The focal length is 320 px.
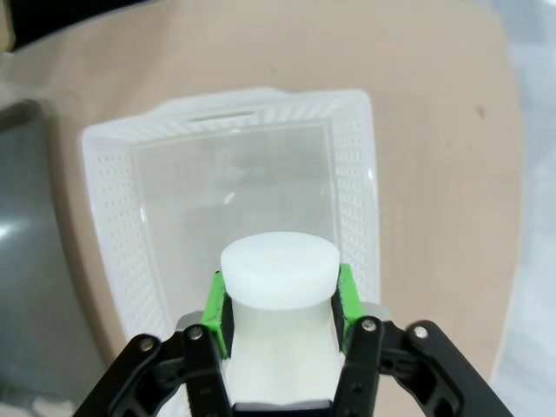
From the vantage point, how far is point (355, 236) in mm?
289

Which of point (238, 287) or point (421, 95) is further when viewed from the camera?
point (421, 95)

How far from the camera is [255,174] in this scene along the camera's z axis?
0.964ft

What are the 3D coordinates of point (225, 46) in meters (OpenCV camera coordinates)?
(-0.046, -0.168, 0.277)

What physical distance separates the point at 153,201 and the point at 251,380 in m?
0.223

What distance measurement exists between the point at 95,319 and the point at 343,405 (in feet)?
1.138

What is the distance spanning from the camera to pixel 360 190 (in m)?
0.278

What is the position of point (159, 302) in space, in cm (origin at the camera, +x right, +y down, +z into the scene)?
(-11.8, 8.9, 31.0)

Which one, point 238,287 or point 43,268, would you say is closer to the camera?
point 238,287

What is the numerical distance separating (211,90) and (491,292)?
0.376 meters

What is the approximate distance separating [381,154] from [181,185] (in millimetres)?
195

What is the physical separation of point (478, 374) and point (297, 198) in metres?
0.240

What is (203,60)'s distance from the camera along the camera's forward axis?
0.279 metres

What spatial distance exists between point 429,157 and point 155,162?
0.269 m

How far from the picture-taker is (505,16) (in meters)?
0.259

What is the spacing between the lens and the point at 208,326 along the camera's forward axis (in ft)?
0.342

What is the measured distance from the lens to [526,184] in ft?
0.932

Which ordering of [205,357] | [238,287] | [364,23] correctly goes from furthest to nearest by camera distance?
[364,23] → [238,287] → [205,357]

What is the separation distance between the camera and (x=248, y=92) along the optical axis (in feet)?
0.927

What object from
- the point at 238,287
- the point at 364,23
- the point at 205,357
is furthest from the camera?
the point at 364,23

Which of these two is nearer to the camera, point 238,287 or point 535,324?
point 238,287

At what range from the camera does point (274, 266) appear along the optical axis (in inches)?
4.78

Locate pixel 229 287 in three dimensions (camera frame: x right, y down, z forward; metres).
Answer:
(-0.017, 0.028, 0.125)
